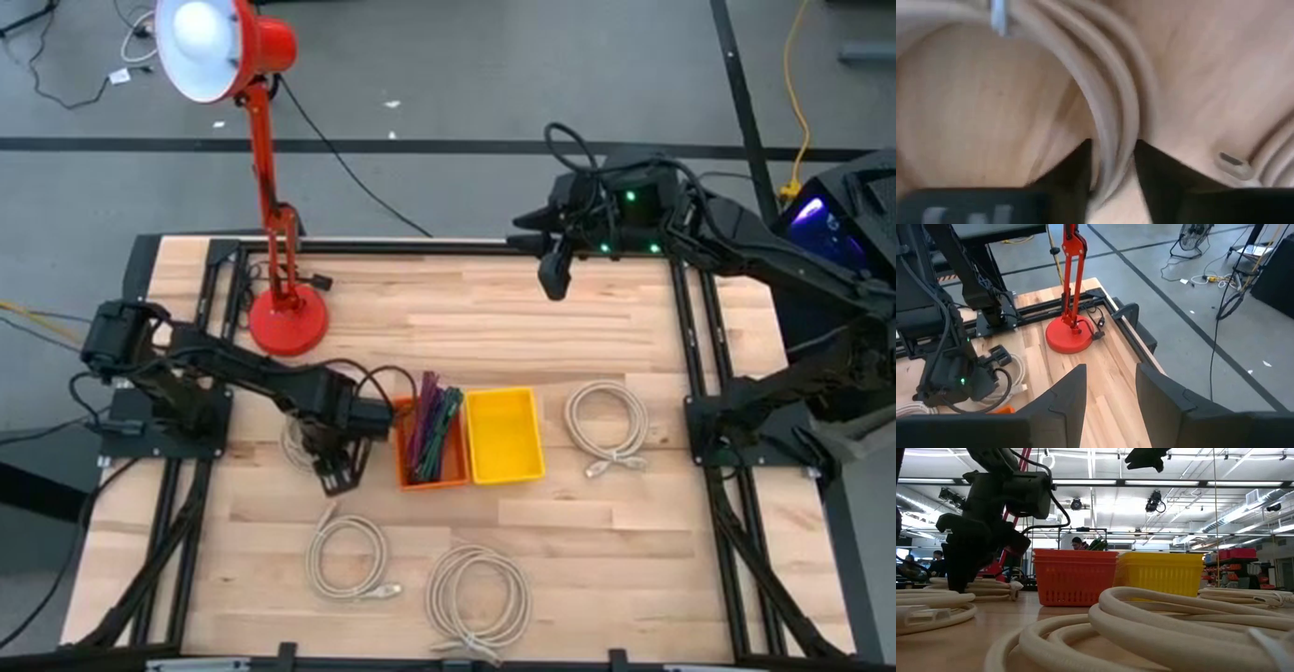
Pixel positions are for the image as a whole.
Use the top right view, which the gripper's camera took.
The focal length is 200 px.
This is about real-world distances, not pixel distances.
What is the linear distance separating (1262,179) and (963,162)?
169mm

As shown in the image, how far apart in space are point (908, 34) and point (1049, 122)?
0.190ft

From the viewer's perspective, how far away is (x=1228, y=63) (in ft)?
0.289

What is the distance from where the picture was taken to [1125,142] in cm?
9.9

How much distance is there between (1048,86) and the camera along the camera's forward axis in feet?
0.275

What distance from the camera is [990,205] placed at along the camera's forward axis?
0.118ft

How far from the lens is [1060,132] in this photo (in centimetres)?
9.5

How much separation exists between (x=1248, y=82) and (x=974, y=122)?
0.418 feet

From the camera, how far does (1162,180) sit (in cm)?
7.2

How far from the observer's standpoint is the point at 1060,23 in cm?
7.3

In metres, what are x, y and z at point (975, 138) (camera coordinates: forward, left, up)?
(0.093, 0.057, -0.011)

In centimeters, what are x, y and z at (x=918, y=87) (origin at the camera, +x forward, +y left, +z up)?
(7.7, 6.9, 1.0)

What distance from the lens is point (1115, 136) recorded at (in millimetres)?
93

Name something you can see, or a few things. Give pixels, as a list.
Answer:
- coiled USB cable (1107, 112)

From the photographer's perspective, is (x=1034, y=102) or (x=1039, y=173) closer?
(x=1034, y=102)

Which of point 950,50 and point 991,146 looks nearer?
point 950,50

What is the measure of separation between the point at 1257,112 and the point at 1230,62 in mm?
35
